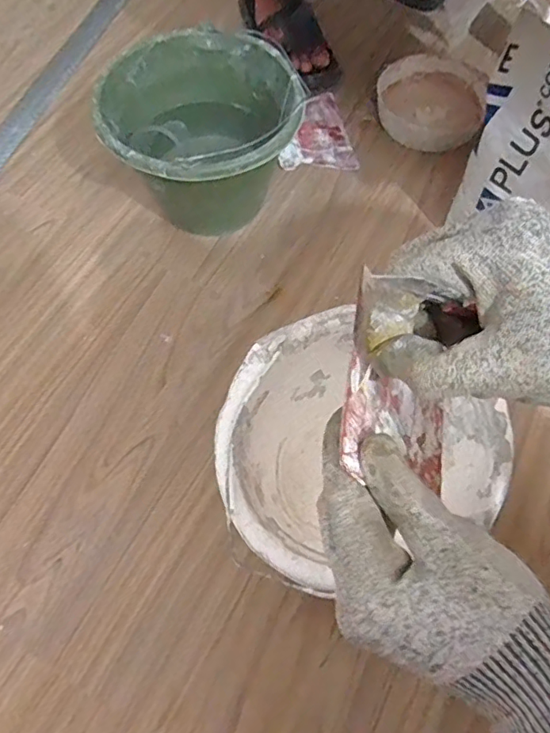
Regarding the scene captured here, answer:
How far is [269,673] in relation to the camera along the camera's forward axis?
52.9cm

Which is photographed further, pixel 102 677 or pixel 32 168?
pixel 32 168

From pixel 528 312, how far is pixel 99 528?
1.704ft

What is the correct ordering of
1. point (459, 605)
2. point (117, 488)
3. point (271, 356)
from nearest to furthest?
point (459, 605), point (271, 356), point (117, 488)

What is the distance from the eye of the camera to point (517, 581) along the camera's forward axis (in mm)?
228

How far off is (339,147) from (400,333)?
2.216ft

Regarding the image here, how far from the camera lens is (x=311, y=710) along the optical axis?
519mm

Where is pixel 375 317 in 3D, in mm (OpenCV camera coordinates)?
(48, -24, 259)

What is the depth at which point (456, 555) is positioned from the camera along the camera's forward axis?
9.06 inches

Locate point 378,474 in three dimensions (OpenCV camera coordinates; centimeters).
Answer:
(4.8, 5.0, 25.0)

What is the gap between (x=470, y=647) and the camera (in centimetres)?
22.0

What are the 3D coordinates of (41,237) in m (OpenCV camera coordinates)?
(-0.333, -0.185, 0.764)

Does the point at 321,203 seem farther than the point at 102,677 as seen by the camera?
Yes

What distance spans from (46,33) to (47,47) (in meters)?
0.037

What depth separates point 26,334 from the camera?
2.284 ft

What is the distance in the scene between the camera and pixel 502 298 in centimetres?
22.7

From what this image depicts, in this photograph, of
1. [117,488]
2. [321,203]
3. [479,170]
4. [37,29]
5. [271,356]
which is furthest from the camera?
[37,29]

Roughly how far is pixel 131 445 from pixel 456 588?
477mm

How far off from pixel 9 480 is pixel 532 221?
604 mm

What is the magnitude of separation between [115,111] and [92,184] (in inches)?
6.38

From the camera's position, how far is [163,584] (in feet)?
1.855

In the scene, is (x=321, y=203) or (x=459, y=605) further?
(x=321, y=203)

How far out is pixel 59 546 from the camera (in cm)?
58.7
